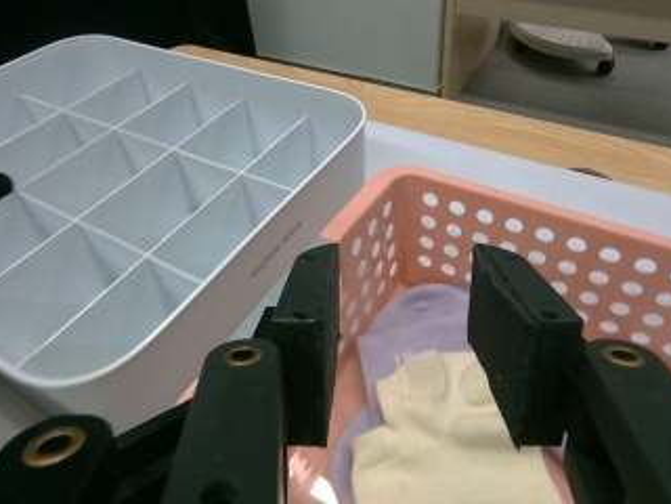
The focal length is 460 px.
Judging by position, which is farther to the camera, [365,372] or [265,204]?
[265,204]

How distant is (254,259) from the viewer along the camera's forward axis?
0.229 metres

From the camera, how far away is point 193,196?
1.120ft

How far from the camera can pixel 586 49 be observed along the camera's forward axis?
152.1 cm

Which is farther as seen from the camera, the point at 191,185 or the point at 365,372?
the point at 191,185

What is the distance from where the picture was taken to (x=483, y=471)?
0.612ft

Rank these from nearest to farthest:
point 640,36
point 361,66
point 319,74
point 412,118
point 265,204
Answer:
point 265,204 < point 412,118 < point 319,74 < point 640,36 < point 361,66

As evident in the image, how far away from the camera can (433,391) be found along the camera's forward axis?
212 millimetres

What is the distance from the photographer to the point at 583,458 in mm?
67

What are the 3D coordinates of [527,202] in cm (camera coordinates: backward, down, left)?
(-21.0, -2.3, -9.1)

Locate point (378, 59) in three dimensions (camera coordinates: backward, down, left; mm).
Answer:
(-1489, -632, -143)

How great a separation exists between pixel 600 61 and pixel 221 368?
6.273ft

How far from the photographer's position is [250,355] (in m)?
0.073

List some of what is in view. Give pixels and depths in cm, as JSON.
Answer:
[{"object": "cream sock", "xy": [428, 442], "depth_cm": 19.9}]

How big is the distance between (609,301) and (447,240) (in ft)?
0.283

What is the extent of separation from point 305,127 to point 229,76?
0.078 metres

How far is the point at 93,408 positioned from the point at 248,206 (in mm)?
153

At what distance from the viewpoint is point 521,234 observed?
22.0cm
